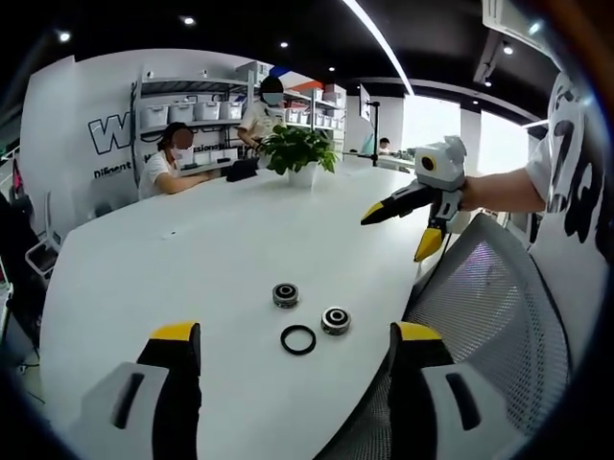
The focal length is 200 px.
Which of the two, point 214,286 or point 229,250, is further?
point 229,250

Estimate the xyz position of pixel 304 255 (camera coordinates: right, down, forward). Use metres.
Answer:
(0.003, 0.048, 0.436)

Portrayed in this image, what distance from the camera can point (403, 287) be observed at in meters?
0.34

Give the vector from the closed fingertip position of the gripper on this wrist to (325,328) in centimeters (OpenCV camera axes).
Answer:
(2.7, 7.2, 14.1)

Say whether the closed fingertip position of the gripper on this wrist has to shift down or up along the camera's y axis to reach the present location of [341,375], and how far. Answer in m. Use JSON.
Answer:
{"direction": "down", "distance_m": 0.112}

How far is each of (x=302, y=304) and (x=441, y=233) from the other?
9.01 inches

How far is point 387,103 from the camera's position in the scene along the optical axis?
4260mm

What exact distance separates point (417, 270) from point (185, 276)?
482 millimetres

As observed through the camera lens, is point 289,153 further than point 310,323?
Yes

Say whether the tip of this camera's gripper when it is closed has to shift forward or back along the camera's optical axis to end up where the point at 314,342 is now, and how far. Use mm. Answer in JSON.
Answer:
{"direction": "forward", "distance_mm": 125}

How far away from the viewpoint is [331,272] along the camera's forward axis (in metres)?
0.38

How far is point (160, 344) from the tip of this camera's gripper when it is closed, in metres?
0.09

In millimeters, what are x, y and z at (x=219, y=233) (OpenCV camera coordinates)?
(-227, 1, 518)

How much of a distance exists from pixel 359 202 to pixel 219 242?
0.54 metres

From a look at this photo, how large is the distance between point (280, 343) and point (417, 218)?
627 millimetres

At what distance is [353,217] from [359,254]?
8.61 inches

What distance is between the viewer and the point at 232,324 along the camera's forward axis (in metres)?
0.26

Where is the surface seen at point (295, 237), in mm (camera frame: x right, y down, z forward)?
(-18, 10, 509)

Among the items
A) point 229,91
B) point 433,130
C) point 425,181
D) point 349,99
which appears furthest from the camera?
point 349,99

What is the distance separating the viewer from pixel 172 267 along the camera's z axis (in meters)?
0.37

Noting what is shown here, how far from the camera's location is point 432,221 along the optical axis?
8.98 inches

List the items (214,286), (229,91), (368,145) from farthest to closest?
1. (229,91)
2. (368,145)
3. (214,286)

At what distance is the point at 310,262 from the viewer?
41.4cm

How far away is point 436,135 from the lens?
3.85 metres

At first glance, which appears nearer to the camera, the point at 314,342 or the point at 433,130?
the point at 314,342

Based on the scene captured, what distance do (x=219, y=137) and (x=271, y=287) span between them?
299.0cm

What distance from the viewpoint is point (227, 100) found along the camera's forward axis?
2.37 meters
